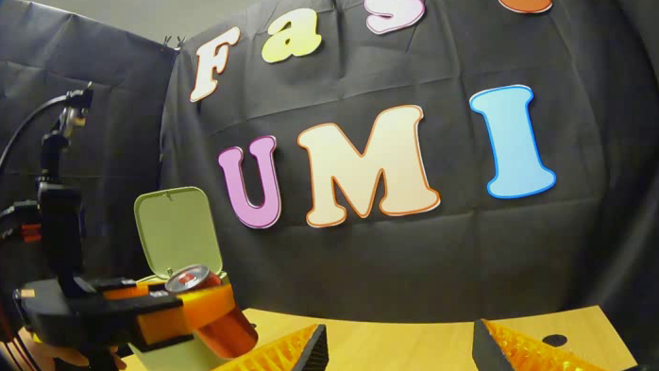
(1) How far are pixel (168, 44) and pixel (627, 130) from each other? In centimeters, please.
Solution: roughly 193.4 centimeters
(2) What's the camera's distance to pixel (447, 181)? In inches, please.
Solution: roughly 26.3 inches
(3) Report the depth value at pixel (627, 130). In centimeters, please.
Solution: roughly 43.9 centimeters
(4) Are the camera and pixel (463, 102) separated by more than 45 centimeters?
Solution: yes
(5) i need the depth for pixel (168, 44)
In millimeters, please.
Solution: roughly 1291 millimeters
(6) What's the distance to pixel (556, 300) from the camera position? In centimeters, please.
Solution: roughly 51.9 centimeters
